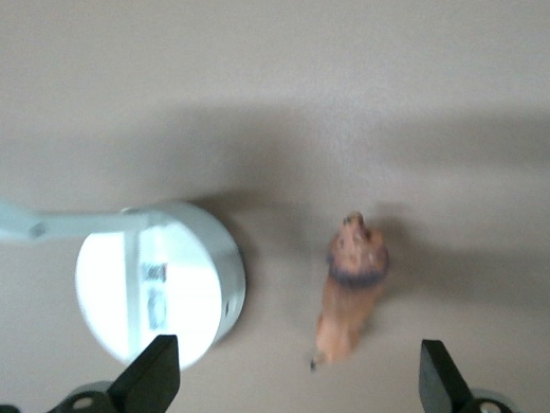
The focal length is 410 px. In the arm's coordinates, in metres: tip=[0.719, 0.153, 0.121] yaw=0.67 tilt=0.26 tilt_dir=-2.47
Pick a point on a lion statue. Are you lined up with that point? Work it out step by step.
Lion statue: at (351, 286)
Going straight down, the gripper lands at: (337, 310)
Gap right in the picture: about 0.012 m
Gap up in the picture: about 0.018 m
Picture right, in the arm's axes = (cos(yaw), sin(yaw)) = (cos(0.67), sin(0.67)) = (0.784, 0.621)
Picture up, in the arm's axes = (-sin(yaw), cos(yaw)) = (-0.621, 0.784)
Move = gap right * picture right + gap up * picture up = 0.012 * (0.784, 0.621) + 0.018 * (-0.621, 0.784) = (-0.002, 0.022) m
Goal = tip + move = (0.719, 0.153) + (-0.002, 0.022) = (0.717, 0.175) m
Length of the move = sqrt((-0.002)^2 + 0.022^2) = 0.022 m
Lined up (within 0.02 m)? 0.022 >= 0.02, so no
